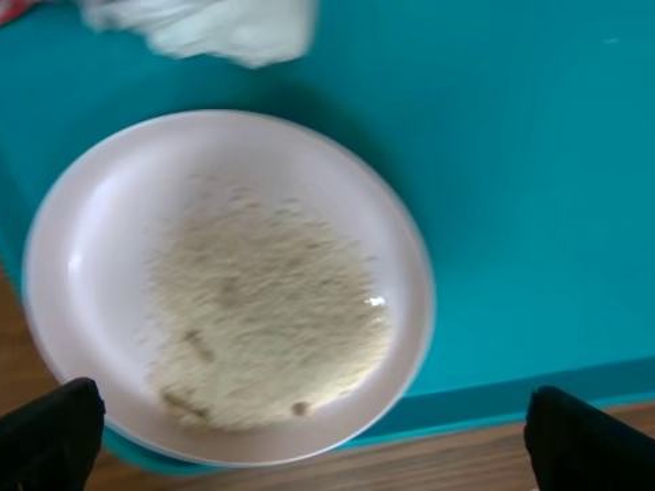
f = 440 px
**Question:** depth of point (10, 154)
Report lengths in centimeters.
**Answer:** around 19.4 cm

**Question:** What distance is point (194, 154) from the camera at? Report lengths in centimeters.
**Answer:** around 18.3 cm

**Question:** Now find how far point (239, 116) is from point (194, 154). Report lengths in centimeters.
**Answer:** around 2.6 cm

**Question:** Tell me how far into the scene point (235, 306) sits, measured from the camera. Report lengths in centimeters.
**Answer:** around 21.6 cm

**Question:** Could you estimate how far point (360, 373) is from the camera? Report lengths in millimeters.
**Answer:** around 229 mm

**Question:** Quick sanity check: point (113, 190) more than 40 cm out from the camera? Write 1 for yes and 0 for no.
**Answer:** 0

